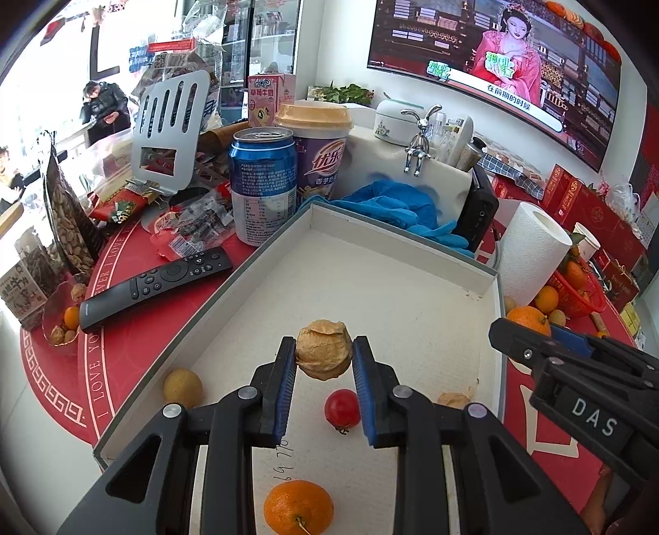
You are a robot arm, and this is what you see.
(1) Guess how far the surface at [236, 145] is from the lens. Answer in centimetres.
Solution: 18.1cm
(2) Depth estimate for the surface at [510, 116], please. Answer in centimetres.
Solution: 106.9cm
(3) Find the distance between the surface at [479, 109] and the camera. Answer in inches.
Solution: 46.1in
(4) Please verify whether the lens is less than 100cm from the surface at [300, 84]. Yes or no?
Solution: no
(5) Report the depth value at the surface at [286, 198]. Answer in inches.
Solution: 8.6in
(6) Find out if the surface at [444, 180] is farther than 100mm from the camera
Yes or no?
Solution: yes
